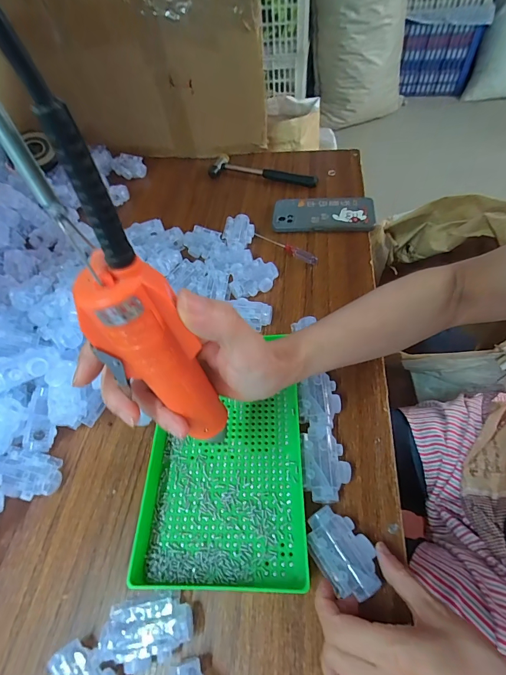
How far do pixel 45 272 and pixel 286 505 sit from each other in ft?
1.529

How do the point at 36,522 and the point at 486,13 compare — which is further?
the point at 486,13

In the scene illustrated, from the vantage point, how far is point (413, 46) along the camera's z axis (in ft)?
5.712

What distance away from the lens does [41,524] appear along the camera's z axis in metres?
0.348

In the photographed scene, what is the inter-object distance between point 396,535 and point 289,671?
13.7 cm

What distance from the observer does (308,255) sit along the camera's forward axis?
513mm

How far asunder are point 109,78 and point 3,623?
0.767 meters

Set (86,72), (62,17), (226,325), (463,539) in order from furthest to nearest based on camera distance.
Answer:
(86,72) → (62,17) → (463,539) → (226,325)

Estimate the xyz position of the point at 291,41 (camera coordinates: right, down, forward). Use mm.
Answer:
(176, -1347, 1572)

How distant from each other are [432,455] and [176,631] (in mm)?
342

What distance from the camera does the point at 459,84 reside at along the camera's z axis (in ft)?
6.093

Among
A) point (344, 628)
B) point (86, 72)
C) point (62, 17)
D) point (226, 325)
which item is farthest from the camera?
point (86, 72)

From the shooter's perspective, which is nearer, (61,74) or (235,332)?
(235,332)

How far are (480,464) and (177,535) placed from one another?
36.1cm

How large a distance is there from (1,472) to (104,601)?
0.166 metres

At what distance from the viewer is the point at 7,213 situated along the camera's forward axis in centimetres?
56.6

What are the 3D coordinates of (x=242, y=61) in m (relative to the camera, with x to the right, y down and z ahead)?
(-0.017, -0.458, 0.572)

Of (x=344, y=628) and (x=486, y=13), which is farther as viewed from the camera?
(x=486, y=13)

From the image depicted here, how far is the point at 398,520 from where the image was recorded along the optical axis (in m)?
0.320

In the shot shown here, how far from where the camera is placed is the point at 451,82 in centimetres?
183.4

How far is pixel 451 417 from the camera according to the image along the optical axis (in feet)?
1.489

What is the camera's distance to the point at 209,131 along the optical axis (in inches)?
26.54

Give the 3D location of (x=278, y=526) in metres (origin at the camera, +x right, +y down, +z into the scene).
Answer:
(0.023, 0.173, 0.316)
